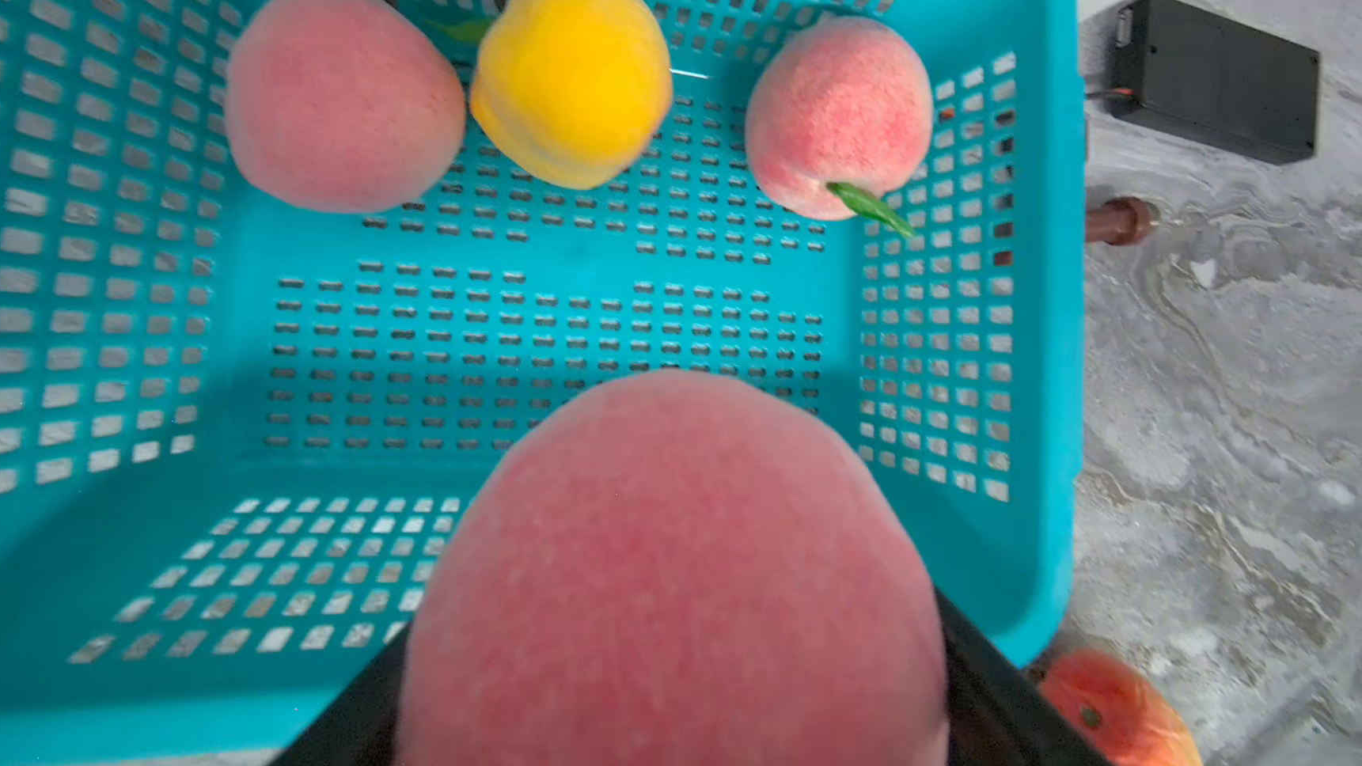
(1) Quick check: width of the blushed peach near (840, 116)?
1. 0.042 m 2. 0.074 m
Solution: 2
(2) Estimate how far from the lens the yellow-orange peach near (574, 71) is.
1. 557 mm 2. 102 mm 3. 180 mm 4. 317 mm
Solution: 3
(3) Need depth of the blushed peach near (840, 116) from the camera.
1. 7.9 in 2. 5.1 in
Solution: 1
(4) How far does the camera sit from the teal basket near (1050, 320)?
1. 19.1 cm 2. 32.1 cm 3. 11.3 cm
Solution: 1
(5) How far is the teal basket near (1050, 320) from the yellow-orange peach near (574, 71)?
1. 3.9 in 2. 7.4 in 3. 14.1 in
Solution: 2
